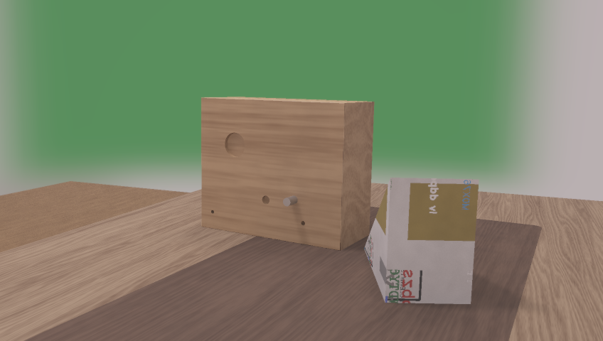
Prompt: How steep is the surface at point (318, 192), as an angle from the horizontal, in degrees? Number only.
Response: 90

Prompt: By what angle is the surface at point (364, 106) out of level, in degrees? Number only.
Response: 90

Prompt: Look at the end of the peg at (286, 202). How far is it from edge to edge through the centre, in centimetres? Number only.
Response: 1

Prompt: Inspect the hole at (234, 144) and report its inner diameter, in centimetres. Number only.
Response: 3

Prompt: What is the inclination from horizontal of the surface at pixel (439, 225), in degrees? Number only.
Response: 90

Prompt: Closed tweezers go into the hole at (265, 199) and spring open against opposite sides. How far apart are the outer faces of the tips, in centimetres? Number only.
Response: 1

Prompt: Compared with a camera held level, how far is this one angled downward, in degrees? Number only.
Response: 8

